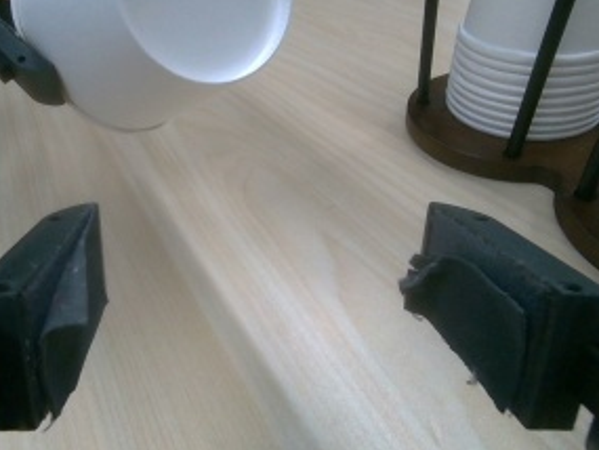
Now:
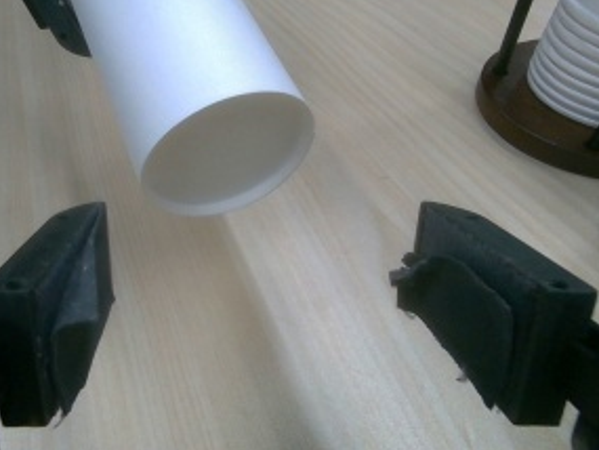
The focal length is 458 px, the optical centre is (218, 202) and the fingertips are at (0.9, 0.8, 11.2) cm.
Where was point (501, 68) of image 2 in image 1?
[423, 99]
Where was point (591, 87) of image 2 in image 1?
[498, 103]
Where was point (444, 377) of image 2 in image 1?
[407, 382]
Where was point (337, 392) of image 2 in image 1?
[305, 410]
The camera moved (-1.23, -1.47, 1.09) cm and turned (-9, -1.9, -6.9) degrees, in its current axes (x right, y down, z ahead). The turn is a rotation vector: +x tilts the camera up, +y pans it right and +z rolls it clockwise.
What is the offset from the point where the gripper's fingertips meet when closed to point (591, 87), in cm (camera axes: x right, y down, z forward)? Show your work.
Same point in image 1: (498, 103)
Lens distortion: small
Corrected for the turn = (498, 103) rotated by (9, 1.9, 6.9) degrees = (547, 60)
Shift in x = 547 - 591 = -44 px
Pixels from centre = 547 - 218 = 329 px
Depth = (focal length · move right - pixels from centre · move ahead) / shift = (458 · (-1.23) - 329 · 1.09) / (-44) = (-563.34 - 358.61) / (-44) = -921.95 / (-44) = 21.0 cm
Right of the camera ≈ 17.3 cm
Down from the camera ≈ -5.3 cm
From the fingertips = (right, down, depth) - fingertips = (17.3, -5.3, 21.0) - (0.9, 0.8, 11.2) = (16.4, -6.1, 9.8) cm
If I closed now, would that point be between the fingertips? no
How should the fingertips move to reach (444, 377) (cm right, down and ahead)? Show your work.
Same point in image 1: (407, 382)
Lens distortion: small
Corrected for the turn = (407, 382) rotated by (9, 1.9, 6.9) degrees = (397, 326)
Shift in y = 326 - 377 = -51 px
Pixels from centre = 326 - 202 = 124 px
Depth = (focal length · move down - pixels from centre · move ahead) / shift = (458 · (-1.47) - 124 · 1.09) / (-51) = (-673.26 - 135.16) / (-51) = -808.42 / (-51) = 15.9 cm
Right of the camera = (x - centre x) · depth / focal length = (444 - 218) · 15.9 / 458 = 7.8 cm
Down from the camera = (y - centre y) · depth / focal length = (377 - 202) · 15.9 / 458 = 6.1 cm
From the fingertips = (right, down, depth) - fingertips = (7.8, 6.1, 15.9) - (0.9, 0.8, 11.2) = (6.9, 5.3, 4.7) cm
If I closed now, would that point be between the fingertips? no
